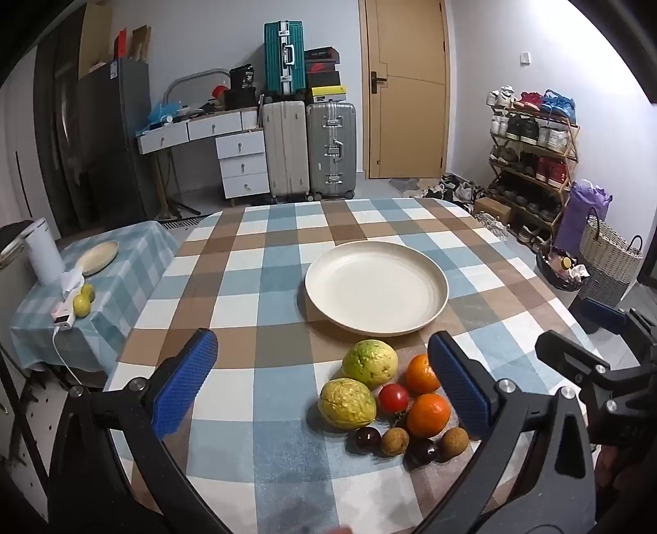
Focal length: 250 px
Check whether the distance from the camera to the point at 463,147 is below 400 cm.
Yes.

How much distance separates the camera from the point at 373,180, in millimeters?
2254 mm.

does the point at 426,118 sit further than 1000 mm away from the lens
Yes.

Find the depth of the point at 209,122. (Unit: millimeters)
1456 mm.

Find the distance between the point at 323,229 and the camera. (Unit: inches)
17.6 in.

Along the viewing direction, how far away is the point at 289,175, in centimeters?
182.2 cm.

